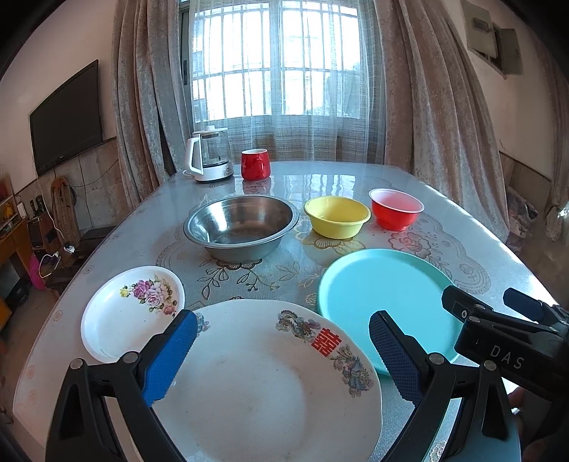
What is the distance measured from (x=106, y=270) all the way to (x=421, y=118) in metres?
1.241

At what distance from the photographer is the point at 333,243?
0.349 m

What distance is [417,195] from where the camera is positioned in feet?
1.817

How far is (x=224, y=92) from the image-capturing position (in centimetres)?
105.1

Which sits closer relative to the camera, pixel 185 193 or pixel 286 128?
pixel 185 193

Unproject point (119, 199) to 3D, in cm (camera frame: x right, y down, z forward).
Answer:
(-110.7, -33.2, 114.2)

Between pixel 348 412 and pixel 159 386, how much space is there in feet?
0.427

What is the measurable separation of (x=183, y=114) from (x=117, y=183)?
677 millimetres

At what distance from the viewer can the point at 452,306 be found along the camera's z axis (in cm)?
11.9

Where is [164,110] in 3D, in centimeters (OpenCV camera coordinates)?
(-56.8, -65.6, 77.3)

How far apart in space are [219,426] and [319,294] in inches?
6.77

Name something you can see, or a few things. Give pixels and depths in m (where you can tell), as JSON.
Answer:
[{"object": "yellow bowl", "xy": [336, 216]}, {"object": "kettle", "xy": [210, 156], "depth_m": 0.610}, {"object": "red mug", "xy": [255, 164], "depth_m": 0.587}, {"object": "steel bowl", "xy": [242, 227], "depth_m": 0.379}, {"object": "small floral plate", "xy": [131, 309], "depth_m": 0.226}, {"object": "big white plate", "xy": [256, 383], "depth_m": 0.161}]

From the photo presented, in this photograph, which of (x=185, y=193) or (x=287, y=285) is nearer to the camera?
(x=287, y=285)

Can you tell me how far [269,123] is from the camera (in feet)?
3.288

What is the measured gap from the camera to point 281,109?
3.348 ft

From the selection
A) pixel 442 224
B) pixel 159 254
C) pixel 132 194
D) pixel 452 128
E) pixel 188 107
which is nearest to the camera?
pixel 159 254

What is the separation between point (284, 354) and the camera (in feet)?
0.589

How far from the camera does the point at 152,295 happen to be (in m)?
0.246
